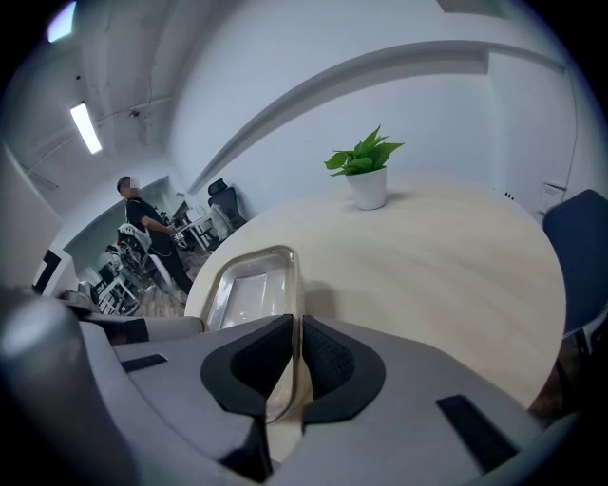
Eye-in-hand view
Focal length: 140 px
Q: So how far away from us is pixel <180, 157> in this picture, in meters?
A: 1.970 m
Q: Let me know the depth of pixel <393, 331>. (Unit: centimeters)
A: 11.6 cm
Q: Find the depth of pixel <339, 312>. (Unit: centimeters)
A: 15.9 cm
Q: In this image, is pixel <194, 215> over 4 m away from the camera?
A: No
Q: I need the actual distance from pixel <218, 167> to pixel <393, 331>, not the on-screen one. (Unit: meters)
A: 2.492 m
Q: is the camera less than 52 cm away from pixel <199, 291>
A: Yes
